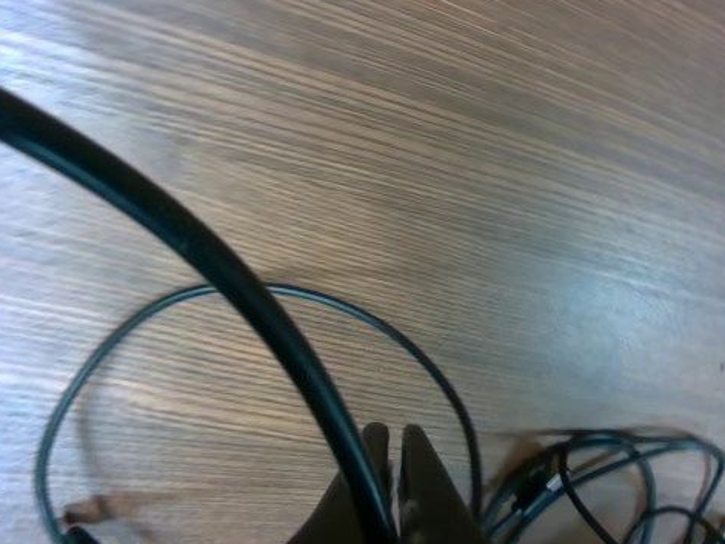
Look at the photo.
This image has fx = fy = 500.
Depth estimate for the spot at column 73, row 272, please. Tell me briefly. -> Roughly 6.7 in from the viewpoint.
Please verify whether the lens is less than 20 in from the spot at column 436, row 413. Reply YES or NO. -> YES
How far away does the spot at column 2, row 258 sit from the point where this was shot? Tell me briefly. -> I'd estimate 6.5 in.
What's the range from the camera to the spot at column 302, row 104? Tell me briefly. -> About 6.7 in.
What's the as-the-crow-flies distance from the spot at column 2, row 258 to the spot at column 187, row 57? Tell me briefly. -> About 3.4 in.
